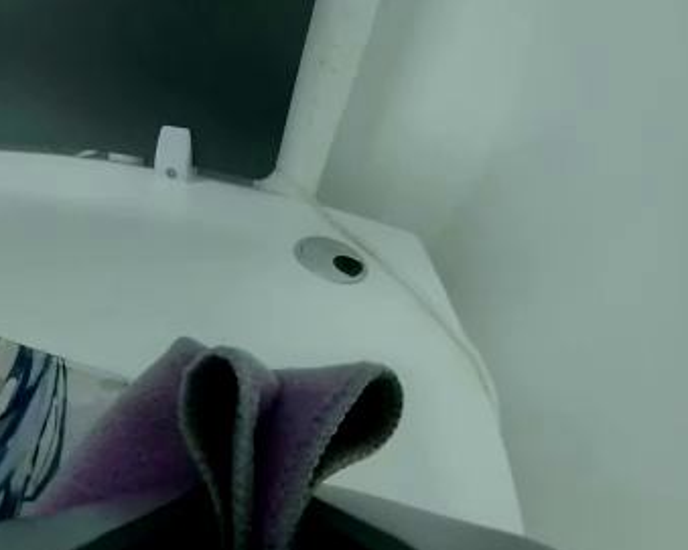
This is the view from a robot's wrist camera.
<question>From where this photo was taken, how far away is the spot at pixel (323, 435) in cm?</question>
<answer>7.2</answer>
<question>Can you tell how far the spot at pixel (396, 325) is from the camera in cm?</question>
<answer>23.6</answer>
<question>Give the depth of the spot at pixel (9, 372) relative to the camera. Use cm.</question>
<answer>8.6</answer>
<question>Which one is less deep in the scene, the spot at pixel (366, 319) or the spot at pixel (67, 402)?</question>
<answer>spot at pixel (67, 402)</answer>
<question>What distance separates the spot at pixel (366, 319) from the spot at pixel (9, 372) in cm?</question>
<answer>22.6</answer>
